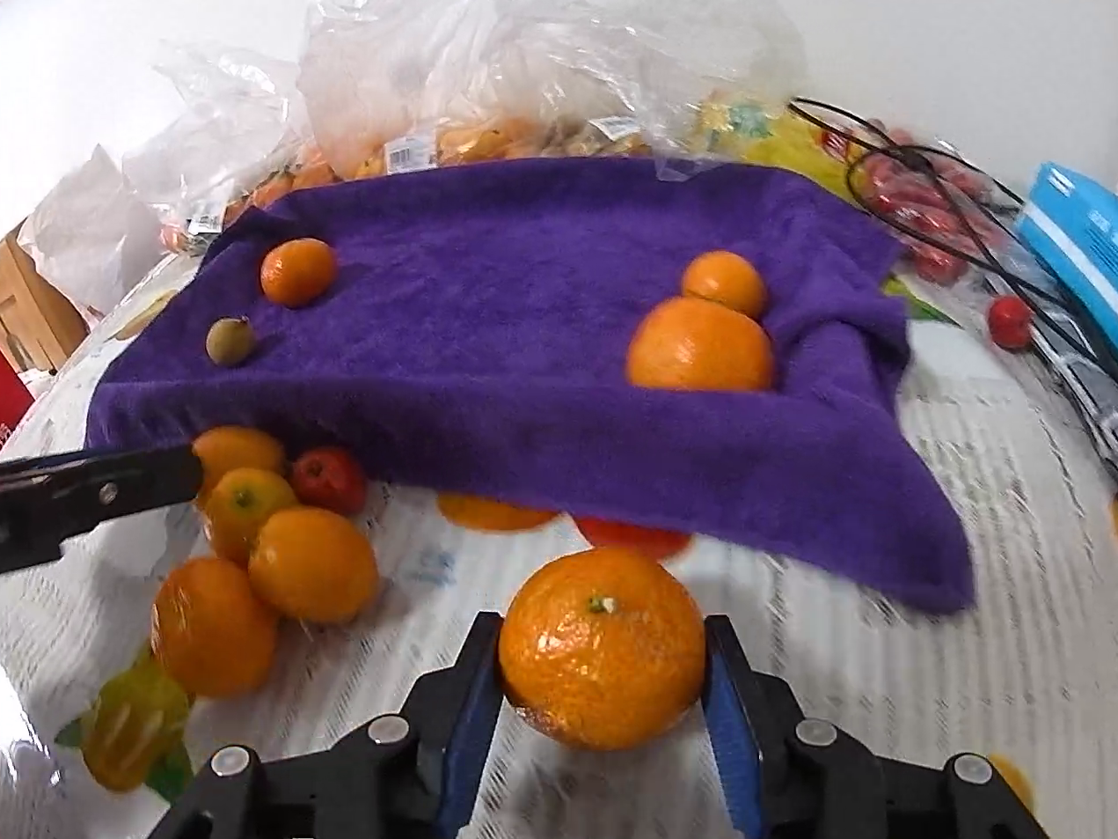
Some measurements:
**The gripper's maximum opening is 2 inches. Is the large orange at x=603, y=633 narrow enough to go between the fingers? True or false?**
True.

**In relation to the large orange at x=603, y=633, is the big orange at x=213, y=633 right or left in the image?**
Left.

